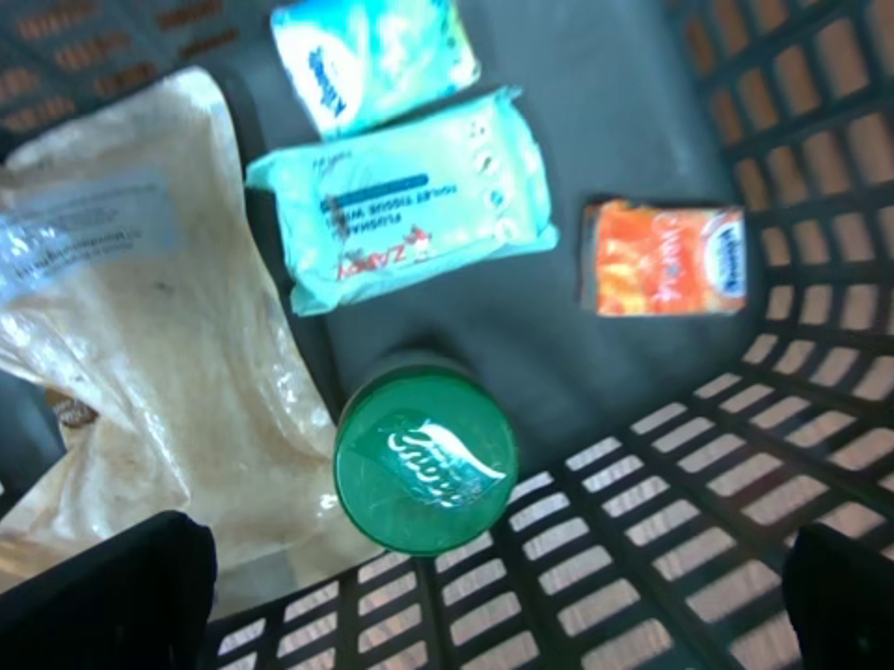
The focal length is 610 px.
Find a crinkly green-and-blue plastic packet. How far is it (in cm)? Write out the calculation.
Position in the image: (414, 201)
Opposite edges: (284, 236), (542, 165)
Size in the image = √((542 - 284)² + (236 - 165)²) = 268 px
True size ≈ 12.1 cm
Distance from the camera = focal length · true size / size in the image = 610 · 12.1 / 268 = 27.5 cm
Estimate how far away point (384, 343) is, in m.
0.291
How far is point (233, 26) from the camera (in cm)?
24.5
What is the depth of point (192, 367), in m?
0.240
